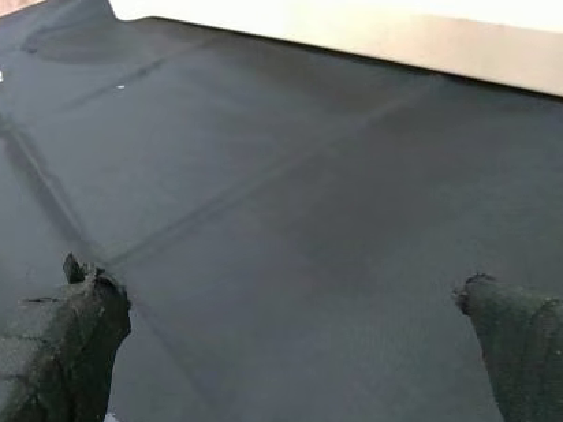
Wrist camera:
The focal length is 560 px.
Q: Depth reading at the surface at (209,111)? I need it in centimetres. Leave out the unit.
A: 35.3
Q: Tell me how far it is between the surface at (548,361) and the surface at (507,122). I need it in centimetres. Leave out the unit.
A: 22.2
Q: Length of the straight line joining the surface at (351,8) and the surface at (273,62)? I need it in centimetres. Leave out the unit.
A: 6.5
